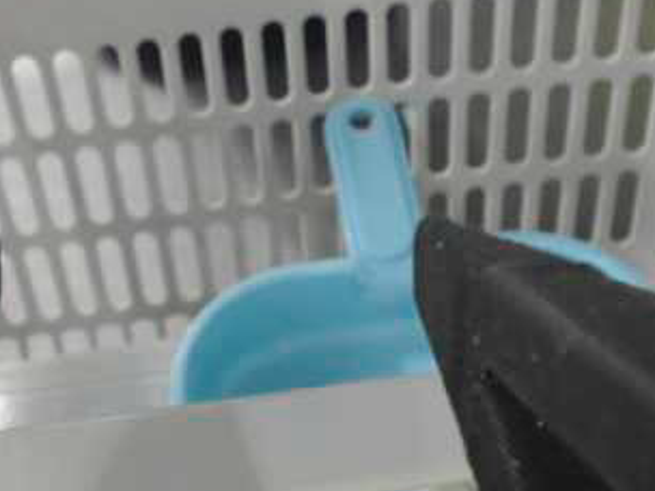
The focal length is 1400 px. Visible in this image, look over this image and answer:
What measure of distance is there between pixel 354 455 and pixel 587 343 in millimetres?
104

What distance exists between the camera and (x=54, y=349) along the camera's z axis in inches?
20.09

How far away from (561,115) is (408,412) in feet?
1.054

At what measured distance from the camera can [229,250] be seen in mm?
514

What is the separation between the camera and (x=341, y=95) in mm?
482

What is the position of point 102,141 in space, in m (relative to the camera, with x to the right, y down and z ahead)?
(-0.077, -0.036, 0.478)

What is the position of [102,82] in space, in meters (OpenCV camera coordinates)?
(-0.079, -0.057, 0.485)

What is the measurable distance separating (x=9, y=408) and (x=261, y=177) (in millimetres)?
118

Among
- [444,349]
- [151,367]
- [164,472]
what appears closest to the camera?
[444,349]

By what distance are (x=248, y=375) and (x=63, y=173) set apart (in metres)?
0.118

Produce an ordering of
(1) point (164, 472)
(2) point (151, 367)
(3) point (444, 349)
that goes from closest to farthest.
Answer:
(3) point (444, 349), (1) point (164, 472), (2) point (151, 367)

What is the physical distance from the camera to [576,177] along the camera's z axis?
51.5 centimetres

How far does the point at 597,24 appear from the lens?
1.652 ft

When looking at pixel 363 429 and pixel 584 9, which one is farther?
pixel 584 9

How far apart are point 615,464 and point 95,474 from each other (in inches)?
4.79

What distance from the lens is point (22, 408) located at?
46.8 cm

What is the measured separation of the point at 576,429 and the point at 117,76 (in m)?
0.394

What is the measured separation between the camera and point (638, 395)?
97 mm

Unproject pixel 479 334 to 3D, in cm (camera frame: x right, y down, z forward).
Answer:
(1.4, 0.8, 13.4)

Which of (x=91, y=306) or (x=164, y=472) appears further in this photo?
(x=91, y=306)

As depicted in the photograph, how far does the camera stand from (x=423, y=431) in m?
0.209

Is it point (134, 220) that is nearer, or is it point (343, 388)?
point (343, 388)

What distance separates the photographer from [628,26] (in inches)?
19.05
